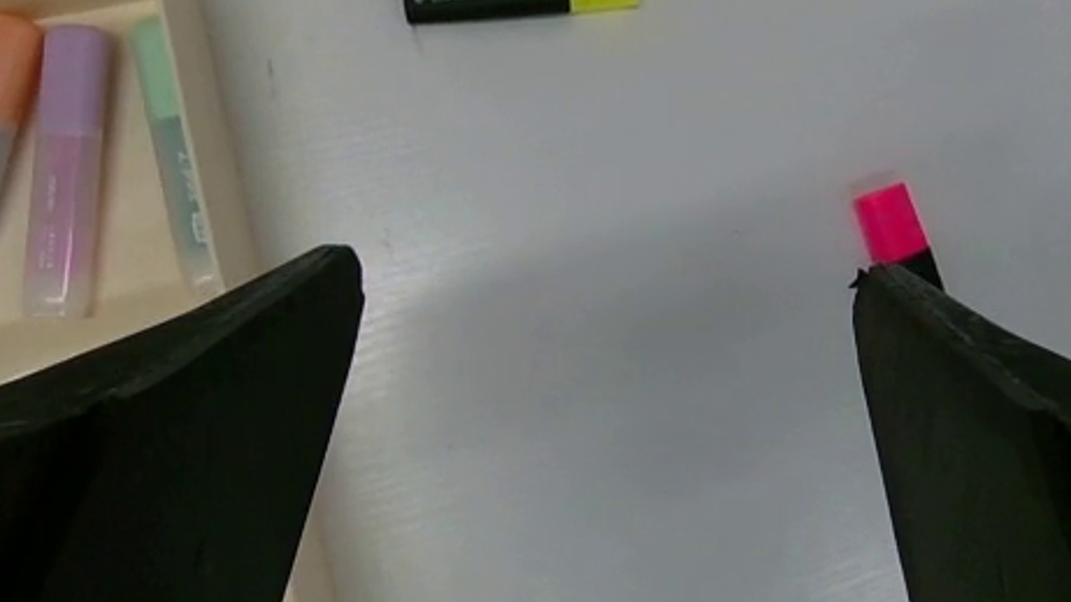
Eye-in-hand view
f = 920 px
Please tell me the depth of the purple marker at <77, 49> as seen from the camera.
It's roughly 0.364 m from the lens.

